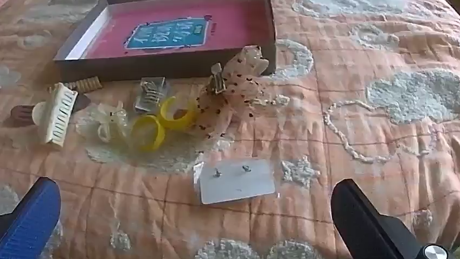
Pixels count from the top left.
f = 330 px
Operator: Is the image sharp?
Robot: No, it is somewhat soft and blurry, with fine details hard to make out.
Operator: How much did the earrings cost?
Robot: Can't tell from the photo.
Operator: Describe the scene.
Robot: Small accessories, including a sheer dotted bow, yellow rings and a white card with a pair of earrings, lie on a peach-colored patterned bedspread. An open box with a pink interior sits behind them, and a strand of pale beads lies to the right. Two dark gripper fingers show at the bottom corners.
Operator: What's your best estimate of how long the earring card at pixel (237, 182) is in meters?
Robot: around 0.067 m
